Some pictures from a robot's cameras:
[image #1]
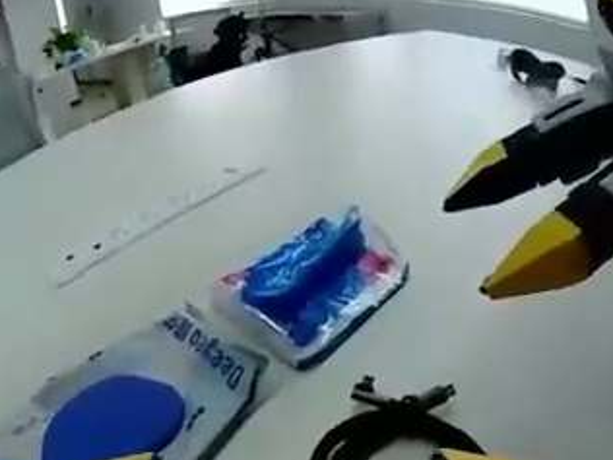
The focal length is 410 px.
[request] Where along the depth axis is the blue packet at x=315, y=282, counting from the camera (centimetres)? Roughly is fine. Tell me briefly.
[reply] Looks like 31 cm.
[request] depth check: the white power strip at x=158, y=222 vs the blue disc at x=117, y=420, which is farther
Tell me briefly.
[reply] Farther: the white power strip
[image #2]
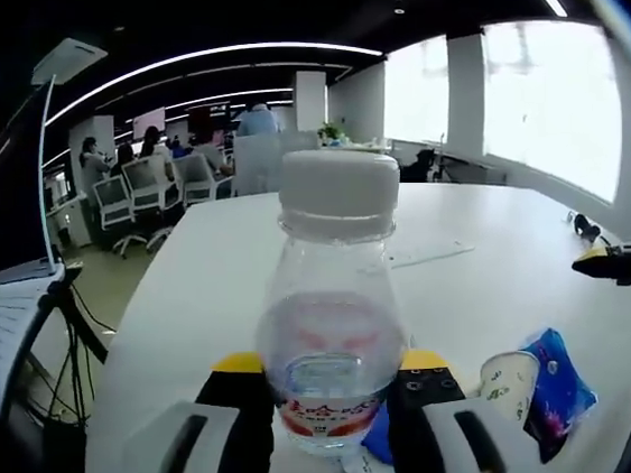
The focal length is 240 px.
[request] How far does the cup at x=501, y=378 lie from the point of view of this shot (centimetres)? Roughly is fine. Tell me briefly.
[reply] Depth: 13 cm.
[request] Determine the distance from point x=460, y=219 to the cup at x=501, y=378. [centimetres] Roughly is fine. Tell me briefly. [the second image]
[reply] Approximately 60 cm.
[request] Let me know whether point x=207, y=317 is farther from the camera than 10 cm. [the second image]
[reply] yes
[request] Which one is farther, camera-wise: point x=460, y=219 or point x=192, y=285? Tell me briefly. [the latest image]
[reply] Looks like point x=460, y=219.
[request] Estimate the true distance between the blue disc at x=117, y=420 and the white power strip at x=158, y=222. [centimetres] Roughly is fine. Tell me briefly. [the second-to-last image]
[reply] Straight line: 26 cm.
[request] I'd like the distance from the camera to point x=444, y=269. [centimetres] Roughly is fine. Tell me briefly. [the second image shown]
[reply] About 40 cm.
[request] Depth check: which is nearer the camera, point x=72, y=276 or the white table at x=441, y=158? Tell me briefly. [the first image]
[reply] Point x=72, y=276.
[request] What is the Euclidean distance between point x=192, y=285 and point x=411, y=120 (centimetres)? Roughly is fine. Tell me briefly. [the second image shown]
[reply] Straight line: 398 cm.
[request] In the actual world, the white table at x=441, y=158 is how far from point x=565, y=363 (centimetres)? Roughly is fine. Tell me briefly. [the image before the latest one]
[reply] roughly 33 cm
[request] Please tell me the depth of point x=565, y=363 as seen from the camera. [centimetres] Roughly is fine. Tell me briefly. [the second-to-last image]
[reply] Approximately 24 cm.
